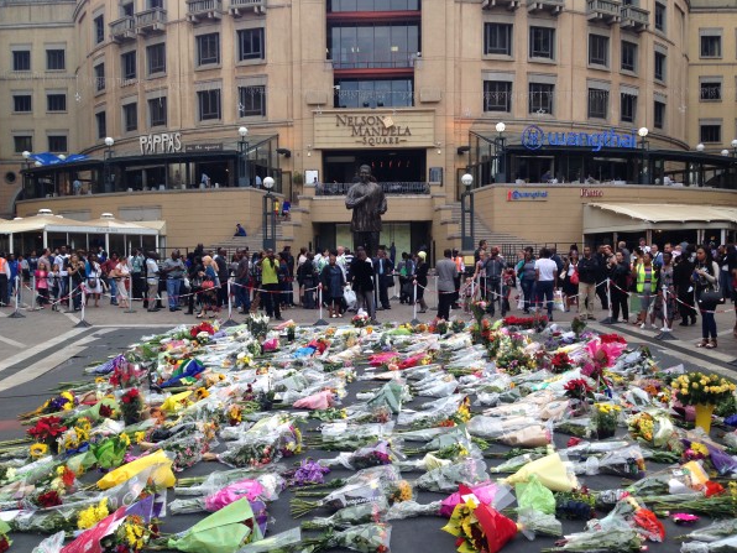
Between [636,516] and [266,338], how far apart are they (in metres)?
9.94

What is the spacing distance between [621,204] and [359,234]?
2294 centimetres

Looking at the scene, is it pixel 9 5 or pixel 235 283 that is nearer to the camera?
pixel 235 283

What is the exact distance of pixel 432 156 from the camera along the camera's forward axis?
42826 mm

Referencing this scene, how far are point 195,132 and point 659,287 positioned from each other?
34707mm

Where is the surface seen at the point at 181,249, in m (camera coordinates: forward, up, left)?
(38.26, 1.46, 10.09)

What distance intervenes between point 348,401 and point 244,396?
1.40 metres

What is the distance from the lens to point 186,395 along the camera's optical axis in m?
9.31

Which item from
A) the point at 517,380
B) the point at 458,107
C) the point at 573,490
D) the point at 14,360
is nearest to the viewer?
the point at 573,490

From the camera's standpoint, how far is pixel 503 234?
36.5 meters

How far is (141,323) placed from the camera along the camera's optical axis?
19.3 m

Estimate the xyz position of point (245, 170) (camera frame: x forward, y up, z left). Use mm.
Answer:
(39399, 5893, 6819)

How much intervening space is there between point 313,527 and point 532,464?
193 cm

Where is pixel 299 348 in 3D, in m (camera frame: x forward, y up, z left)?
(13.04, -1.32, 1.26)

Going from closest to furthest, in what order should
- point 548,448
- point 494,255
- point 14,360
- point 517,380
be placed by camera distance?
point 548,448 < point 517,380 < point 14,360 < point 494,255

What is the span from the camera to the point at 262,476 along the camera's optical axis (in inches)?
245

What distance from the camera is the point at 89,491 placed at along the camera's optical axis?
6.27 metres

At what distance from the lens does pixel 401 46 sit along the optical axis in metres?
44.7

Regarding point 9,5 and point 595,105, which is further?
point 9,5

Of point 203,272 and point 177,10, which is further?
point 177,10

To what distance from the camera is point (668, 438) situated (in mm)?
7149

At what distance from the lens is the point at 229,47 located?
44.4 metres

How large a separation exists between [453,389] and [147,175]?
129 ft
